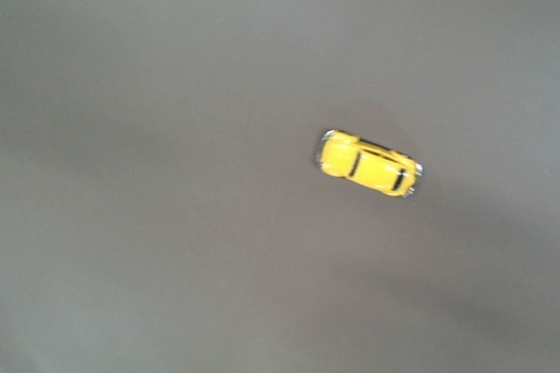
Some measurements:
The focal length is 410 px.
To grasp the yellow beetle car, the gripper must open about 4.5 centimetres.
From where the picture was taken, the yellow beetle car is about 43.1 centimetres away.
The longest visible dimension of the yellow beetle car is 11.3 centimetres.
